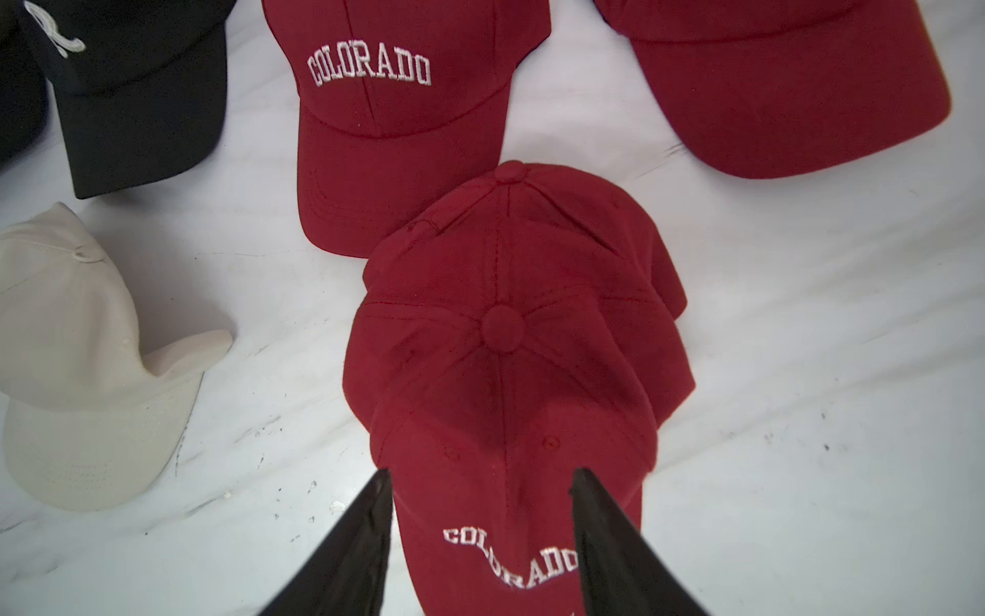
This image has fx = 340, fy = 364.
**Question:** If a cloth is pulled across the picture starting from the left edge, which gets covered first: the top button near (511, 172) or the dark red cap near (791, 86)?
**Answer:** the top button

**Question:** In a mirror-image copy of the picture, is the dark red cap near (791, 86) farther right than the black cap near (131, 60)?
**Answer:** no

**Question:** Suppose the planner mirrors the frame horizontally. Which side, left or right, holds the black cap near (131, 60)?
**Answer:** right

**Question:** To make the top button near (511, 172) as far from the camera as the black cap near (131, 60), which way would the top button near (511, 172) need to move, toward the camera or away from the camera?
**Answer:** away from the camera

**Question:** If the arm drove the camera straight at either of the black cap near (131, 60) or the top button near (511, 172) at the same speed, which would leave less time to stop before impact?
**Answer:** the top button

